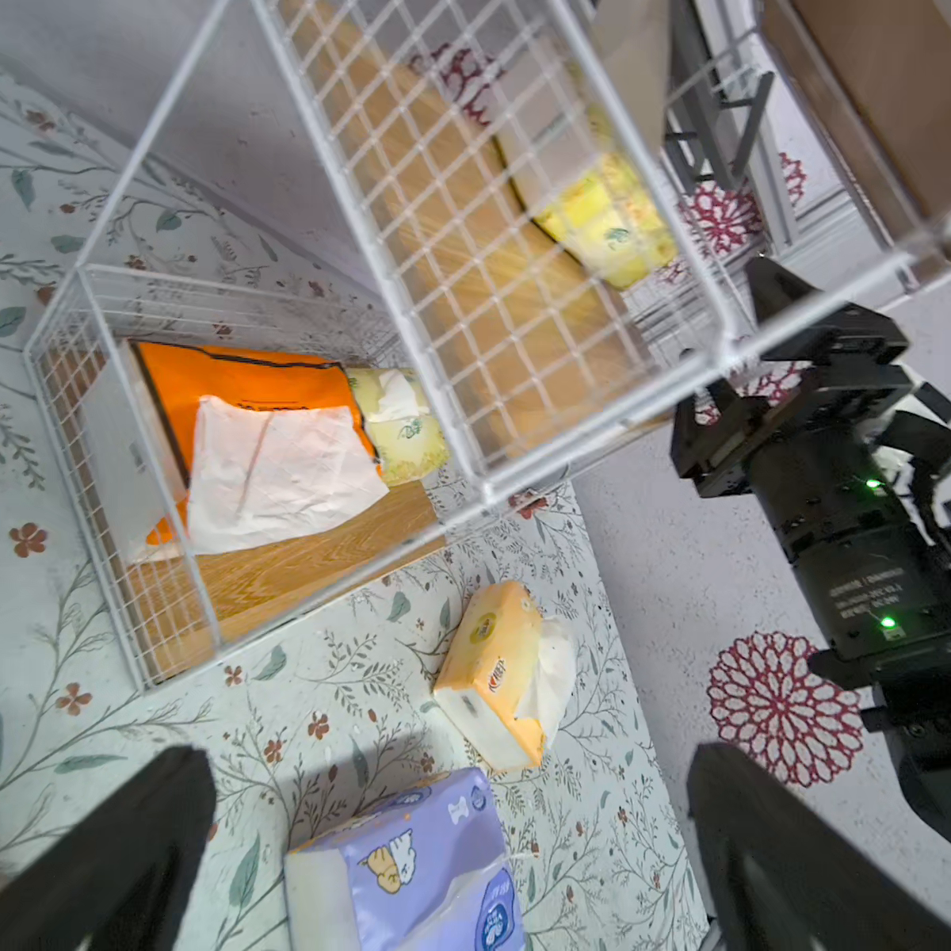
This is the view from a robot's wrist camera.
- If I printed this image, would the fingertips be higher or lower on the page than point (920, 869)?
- Higher.
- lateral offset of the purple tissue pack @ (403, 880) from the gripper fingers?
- 1.3 inches left.
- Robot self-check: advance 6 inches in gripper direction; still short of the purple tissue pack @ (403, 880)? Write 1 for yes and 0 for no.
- 0
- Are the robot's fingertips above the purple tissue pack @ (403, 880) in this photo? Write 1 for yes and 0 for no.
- 1.
